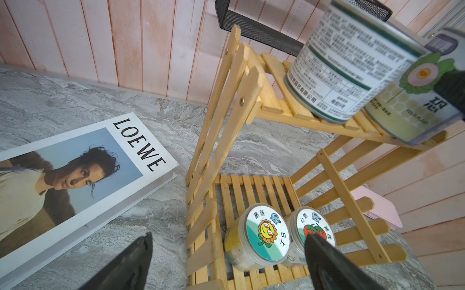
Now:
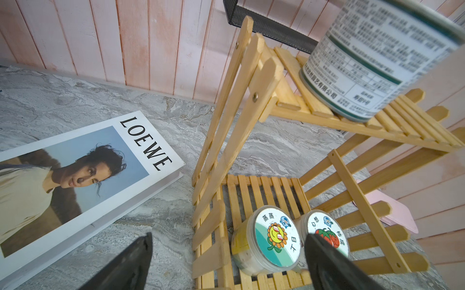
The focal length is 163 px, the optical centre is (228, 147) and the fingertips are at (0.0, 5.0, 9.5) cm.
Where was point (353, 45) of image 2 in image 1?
[329, 54]
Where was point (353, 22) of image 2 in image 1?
[328, 34]
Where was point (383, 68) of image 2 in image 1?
[354, 76]
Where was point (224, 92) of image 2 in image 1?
[215, 96]
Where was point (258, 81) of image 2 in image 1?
[244, 86]
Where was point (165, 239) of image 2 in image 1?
[159, 238]
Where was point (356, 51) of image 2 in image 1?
[331, 60]
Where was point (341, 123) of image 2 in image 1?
[321, 125]
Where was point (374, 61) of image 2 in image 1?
[346, 70]
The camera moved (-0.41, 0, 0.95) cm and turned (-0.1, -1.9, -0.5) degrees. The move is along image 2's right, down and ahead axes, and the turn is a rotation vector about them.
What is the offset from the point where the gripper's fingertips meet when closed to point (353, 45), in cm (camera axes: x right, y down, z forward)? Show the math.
In image 1: (329, 54)
Lens distortion: small, but non-square pixels can throw off triangulation
Depth by eye ~ 10.4 cm
Right of the camera ~ 8.0 cm
Down from the camera ~ -6.2 cm
Offset = (right, down, depth) - fingertips = (8.0, -6.2, 10.4) - (0.0, 5.0, 9.5) = (8.0, -11.2, 0.9) cm
Between the fingers? no
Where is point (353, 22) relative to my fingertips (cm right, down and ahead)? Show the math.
In image 1: (328, 34)
Lens distortion: small
With the camera's turn undone = (328, 34) rotated by (0.1, 1.9, 0.5) degrees = (337, 32)
Disparity in x = 337 - 353 = -16 px
Pixels from centre = 337 - 228 = 109 px
Depth = (focal length * move right - pixels from centre * move ahead) / disparity = (163 * (-0.41) - 109 * 0.95) / (-16) = (-66.83 - 103.55) / (-16) = -170.38 / (-16) = 10.6 cm
Right of the camera ~ 8.1 cm
Down from the camera ~ -7.7 cm
Offset = (right, down, depth) - fingertips = (8.1, -7.7, 10.6) - (0.0, 5.0, 9.5) = (8.1, -12.7, 1.1) cm
Between the fingers? no
